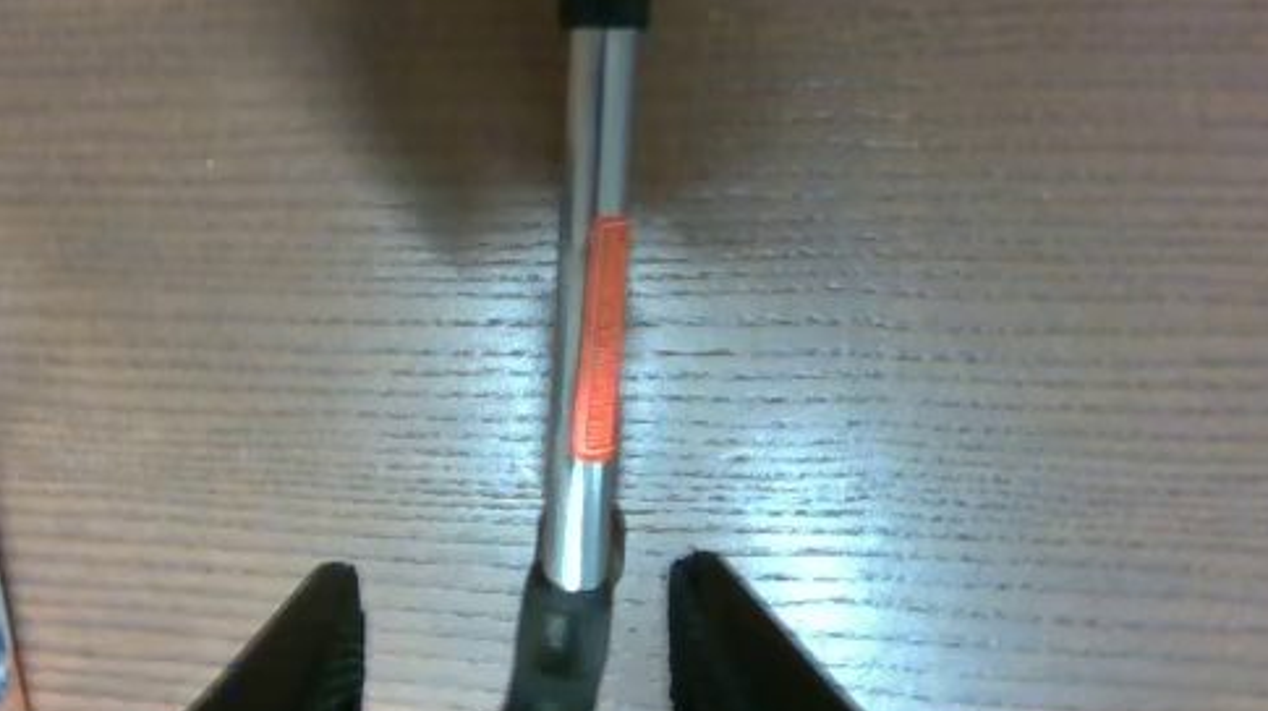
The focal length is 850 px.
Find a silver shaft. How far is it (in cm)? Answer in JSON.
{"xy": [579, 518], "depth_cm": 12.5}
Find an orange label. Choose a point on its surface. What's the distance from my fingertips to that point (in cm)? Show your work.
Where the fingertips would meet: at (537, 597), depth ≈ 9.5 cm
Orange label: at (597, 411), depth ≈ 12.1 cm
Ahead = object depth - fingertip depth = 12.1 - 9.5 = 2.6 cm
Right of the fingertips ≈ 0.8 cm
Down from the fingertips ≈ -1.7 cm
Straight-line distance = √(ahead² + right² + down²) = √(2.6² + 0.8² + (-1.7)²) = 3.2 cm
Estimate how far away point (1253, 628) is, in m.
0.16
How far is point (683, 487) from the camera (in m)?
0.16
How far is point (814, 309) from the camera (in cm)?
14.4
